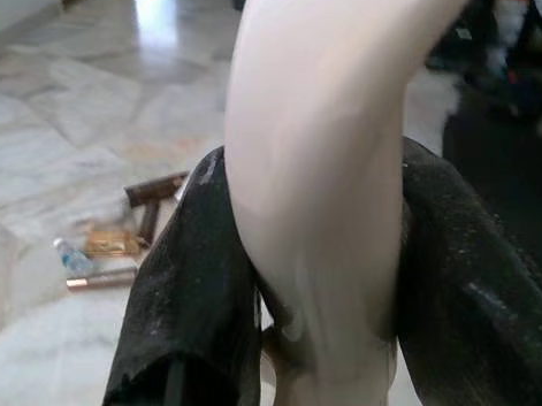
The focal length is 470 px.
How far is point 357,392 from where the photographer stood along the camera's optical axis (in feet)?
0.265

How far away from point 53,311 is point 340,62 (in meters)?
1.087

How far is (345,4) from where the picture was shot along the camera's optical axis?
0.061 metres

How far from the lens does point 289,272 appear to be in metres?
0.060

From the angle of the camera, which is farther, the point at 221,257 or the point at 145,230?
the point at 145,230

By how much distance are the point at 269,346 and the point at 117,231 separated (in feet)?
3.865

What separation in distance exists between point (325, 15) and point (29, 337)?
1.071 m

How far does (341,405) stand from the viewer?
0.267 ft

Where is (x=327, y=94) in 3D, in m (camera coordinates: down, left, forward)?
(-0.015, -0.008, 0.064)

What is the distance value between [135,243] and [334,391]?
3.693ft

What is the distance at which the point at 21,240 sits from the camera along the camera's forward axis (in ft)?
3.783

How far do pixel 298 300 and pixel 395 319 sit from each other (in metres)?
0.018

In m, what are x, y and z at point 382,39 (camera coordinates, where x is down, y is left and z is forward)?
(-0.022, -0.015, 0.061)

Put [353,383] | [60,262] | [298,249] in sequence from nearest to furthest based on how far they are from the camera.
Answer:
[298,249]
[353,383]
[60,262]

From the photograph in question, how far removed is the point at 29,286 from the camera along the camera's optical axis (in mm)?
1051

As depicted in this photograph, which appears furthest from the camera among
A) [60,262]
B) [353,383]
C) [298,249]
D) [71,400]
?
[60,262]

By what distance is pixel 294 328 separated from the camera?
0.069 metres

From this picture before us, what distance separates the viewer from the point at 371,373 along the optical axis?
78 millimetres

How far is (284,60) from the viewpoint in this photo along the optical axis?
66 mm

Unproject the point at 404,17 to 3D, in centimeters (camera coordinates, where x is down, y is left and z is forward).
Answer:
(-2.4, -1.7, 5.9)
